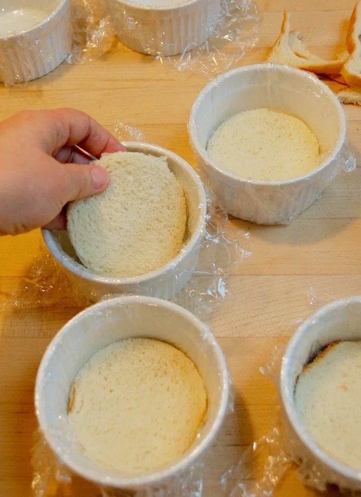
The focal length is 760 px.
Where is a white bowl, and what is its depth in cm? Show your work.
Location: (105, 334)
Endpoints: (40, 422), (212, 334)
Apparent span = √((212 − 40)² + (422 − 334)²) = 193 px
Actual span ≈ 10.0 cm
Depth = focal length × actual span ÷ apparent span = 760 × 10.0 ÷ 193 = 39.4 cm
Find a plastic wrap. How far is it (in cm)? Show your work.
Location: (165, 283)
Endpoints: (13, 296), (250, 245)
Apparent span = √((250 − 13)² + (296 − 245)²) = 242 px
Actual span ≈ 14.7 cm
Depth = focal length × actual span ÷ apparent span = 760 × 14.7 ÷ 242 = 46.2 cm
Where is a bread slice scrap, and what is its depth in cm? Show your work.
Location: (300, 52)
Endpoints: (275, 41), (339, 72)
Apparent span = √((339 − 275)² + (72 − 41)²) = 71 px
Actual span ≈ 5.1 cm
Depth = focal length × actual span ÷ apparent span = 760 × 5.1 ÷ 71 = 54.6 cm
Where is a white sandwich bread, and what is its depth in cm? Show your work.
Location: (137, 406)
Endpoints: (83, 451), (191, 361)
Apparent span = √((191 − 83)² + (451 − 361)²) = 141 px
Actual span ≈ 7.4 cm
Depth = focal length × actual span ÷ apparent span = 760 × 7.4 ÷ 141 = 39.9 cm
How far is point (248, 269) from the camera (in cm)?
46.6
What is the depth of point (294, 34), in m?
0.560
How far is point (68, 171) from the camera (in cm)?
41.0
